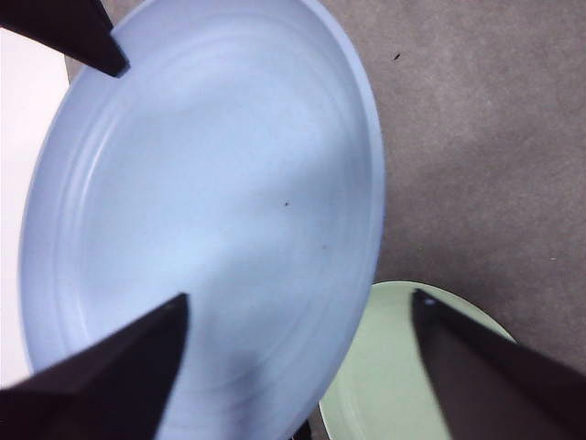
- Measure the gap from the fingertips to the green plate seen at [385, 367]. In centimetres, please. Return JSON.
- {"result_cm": 26.0}
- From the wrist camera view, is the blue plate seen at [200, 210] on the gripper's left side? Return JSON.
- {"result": true}
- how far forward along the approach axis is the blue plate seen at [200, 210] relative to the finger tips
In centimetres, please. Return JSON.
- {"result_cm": 4.5}
